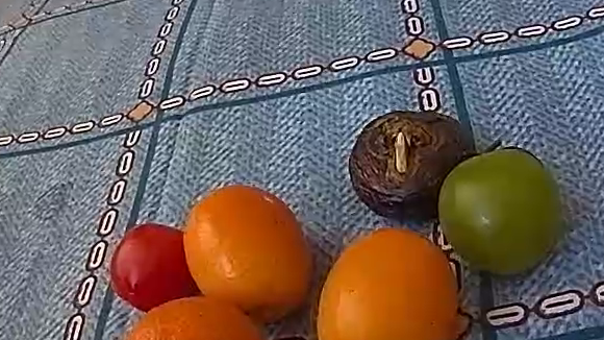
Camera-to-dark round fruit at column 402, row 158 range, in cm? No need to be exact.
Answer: ~19 cm.
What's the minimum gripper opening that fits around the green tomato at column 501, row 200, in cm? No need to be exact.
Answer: ~3 cm.
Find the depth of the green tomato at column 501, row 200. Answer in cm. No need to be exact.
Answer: ~17 cm.
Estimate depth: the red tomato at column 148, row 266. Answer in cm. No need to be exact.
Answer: ~19 cm.
